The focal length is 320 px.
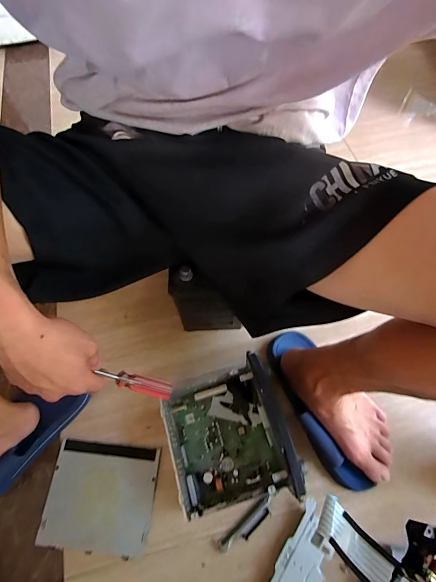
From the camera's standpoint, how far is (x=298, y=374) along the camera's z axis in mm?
542

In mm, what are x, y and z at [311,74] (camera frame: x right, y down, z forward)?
(80, -183, 276)

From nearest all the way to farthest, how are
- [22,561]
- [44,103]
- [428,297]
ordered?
[428,297] < [22,561] < [44,103]

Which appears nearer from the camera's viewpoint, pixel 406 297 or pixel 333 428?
pixel 406 297

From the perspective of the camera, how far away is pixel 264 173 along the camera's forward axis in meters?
0.348

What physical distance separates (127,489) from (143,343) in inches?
9.88

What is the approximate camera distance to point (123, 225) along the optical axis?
0.417 m

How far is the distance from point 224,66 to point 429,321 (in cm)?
29.9

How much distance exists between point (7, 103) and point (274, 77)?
1099 mm

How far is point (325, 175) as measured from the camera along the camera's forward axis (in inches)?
12.91

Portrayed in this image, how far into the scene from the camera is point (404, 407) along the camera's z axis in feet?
1.935

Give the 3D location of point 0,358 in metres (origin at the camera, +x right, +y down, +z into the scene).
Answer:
(-0.205, 0.064, 0.306)

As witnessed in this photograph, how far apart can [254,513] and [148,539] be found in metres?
0.172

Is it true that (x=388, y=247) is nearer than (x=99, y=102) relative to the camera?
Yes

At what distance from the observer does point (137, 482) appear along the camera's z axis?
545 millimetres

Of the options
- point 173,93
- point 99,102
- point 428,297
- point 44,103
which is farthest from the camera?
point 44,103

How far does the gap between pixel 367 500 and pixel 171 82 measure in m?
0.650

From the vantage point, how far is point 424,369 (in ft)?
1.140

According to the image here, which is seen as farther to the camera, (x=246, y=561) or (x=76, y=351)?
(x=246, y=561)

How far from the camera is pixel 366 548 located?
9.92 inches

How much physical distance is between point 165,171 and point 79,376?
0.783 feet

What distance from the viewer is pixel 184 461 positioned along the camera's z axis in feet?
1.777

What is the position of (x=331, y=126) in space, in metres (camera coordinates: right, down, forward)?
(0.141, -0.204, 0.403)
